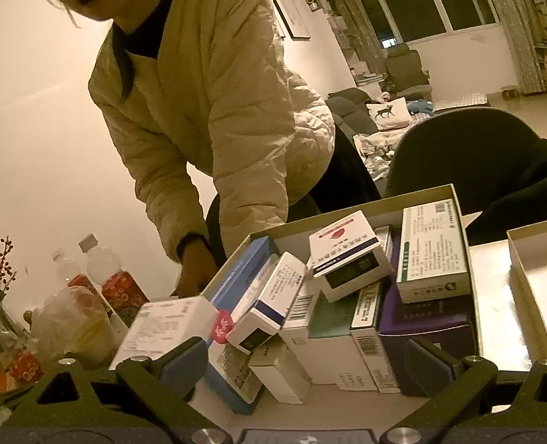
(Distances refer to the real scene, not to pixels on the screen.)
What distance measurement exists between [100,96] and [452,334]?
652mm

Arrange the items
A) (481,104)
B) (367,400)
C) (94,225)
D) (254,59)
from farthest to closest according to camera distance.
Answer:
(481,104) > (94,225) > (254,59) > (367,400)

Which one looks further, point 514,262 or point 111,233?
point 111,233

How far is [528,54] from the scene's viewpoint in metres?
2.974

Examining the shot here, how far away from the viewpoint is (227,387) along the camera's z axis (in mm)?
283

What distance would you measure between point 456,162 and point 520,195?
162 millimetres

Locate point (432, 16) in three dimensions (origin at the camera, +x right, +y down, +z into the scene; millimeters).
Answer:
(2046, -2900, 3554)

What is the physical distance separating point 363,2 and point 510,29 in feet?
6.736

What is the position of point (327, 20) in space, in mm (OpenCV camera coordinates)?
(606, -2582, 3641)

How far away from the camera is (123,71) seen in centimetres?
48.9

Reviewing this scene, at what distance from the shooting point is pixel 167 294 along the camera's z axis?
1036mm

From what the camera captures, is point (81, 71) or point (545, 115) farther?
point (545, 115)

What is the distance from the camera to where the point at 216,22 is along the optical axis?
0.433 metres

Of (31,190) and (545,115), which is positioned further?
(545,115)

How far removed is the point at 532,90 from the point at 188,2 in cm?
464.7

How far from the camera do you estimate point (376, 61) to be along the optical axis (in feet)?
13.174

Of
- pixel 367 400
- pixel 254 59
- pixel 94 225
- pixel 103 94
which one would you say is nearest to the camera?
pixel 367 400

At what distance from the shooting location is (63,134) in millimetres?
820

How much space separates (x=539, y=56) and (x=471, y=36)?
97.3 cm

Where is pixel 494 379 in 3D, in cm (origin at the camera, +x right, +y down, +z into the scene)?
(5.7, 4.0, 6.6)

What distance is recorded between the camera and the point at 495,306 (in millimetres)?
268

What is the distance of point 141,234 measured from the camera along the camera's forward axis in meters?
1.007
